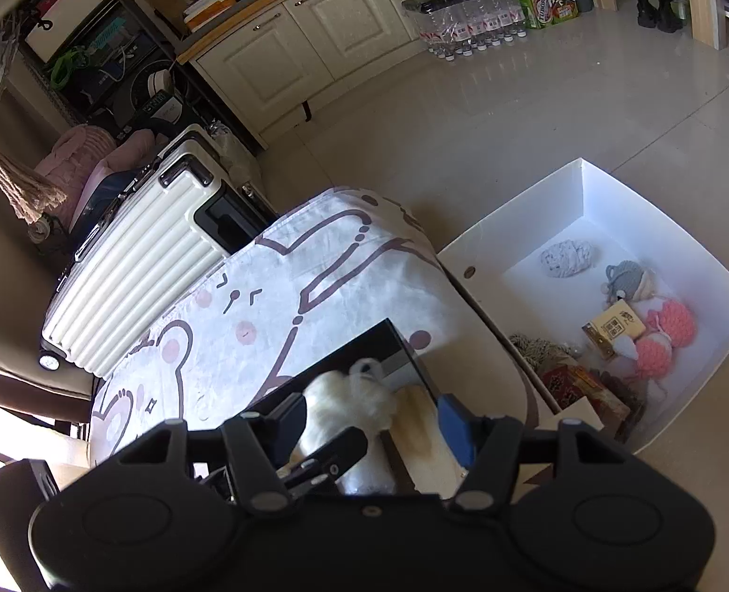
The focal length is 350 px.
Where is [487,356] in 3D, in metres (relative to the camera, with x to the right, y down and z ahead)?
(0.107, 0.052, 0.289)

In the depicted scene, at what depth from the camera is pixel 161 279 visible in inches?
19.91

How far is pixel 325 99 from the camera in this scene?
3.827ft

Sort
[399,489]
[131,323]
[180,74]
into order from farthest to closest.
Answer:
[180,74] > [131,323] > [399,489]

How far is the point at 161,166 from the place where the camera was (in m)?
0.453

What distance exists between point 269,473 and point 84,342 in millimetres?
674

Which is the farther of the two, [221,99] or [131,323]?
[221,99]

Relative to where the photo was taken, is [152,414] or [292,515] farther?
[152,414]

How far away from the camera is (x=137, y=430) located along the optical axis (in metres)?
0.439

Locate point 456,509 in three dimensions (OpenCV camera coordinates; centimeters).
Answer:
(1.6, 3.7, 5.1)

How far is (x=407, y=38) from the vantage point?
1072 mm

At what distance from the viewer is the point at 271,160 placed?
44.41 inches

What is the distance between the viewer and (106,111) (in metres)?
0.972

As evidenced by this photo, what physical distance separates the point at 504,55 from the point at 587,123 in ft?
1.706

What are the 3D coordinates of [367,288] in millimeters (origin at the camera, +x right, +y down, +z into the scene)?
(3, -7, 362)

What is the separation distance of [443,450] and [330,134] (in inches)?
40.37

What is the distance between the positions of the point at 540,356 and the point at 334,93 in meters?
1.191

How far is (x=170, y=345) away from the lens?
495 millimetres

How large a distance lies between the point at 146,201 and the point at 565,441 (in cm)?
53.0

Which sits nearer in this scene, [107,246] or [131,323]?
[107,246]

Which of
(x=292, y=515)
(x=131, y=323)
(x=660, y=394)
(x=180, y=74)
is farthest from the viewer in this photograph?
(x=180, y=74)

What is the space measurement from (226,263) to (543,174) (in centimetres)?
56.8

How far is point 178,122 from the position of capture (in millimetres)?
919
